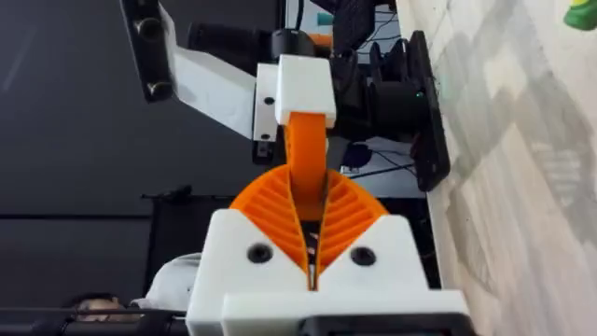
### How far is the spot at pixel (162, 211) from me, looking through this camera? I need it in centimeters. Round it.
203

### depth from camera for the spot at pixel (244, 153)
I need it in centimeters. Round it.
232

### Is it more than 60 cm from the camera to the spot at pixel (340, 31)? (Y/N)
Y

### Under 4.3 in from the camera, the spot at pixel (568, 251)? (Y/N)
N

